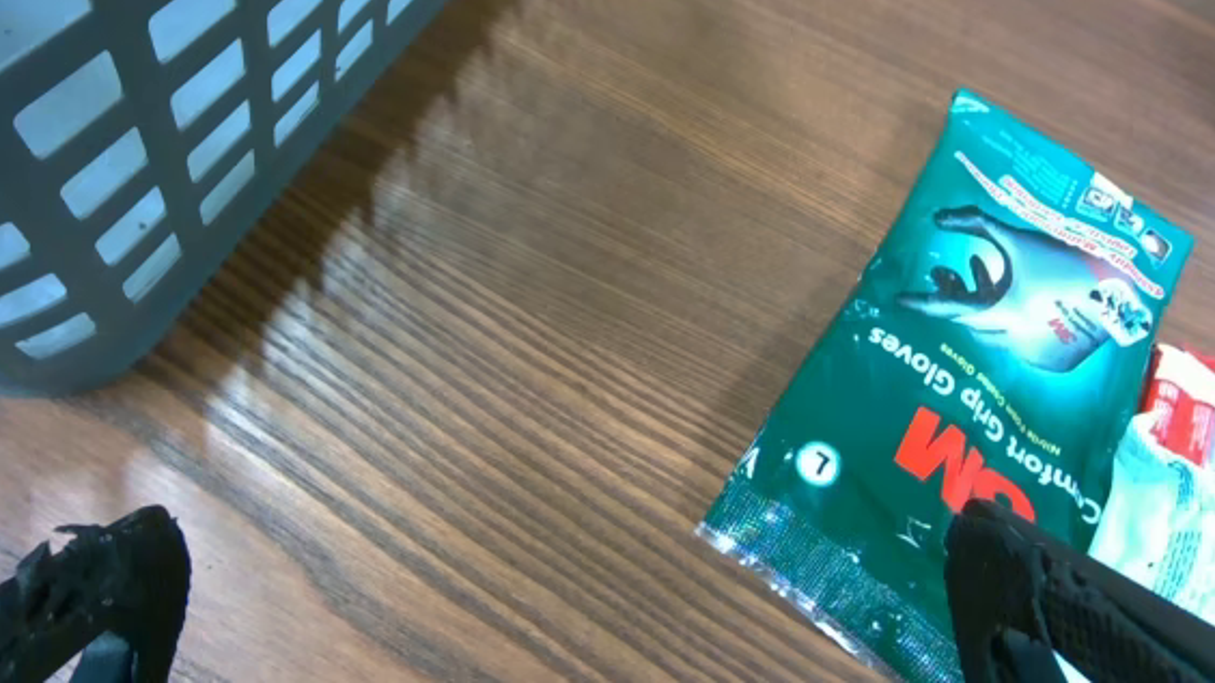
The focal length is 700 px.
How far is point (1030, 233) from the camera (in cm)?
32.6
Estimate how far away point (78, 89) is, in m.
0.136
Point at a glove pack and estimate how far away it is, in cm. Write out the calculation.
Pixel: (970, 393)
Opposite edges: (830, 324), (1107, 489)
Size in pixels = √((1107 − 830)² + (489 − 324)²) = 322 px
Real size ≈ 12.5 cm
Distance = focal length × real size ÷ size in pixels = 700 × 12.5 ÷ 322 = 27.2 cm
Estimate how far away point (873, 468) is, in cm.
24.9
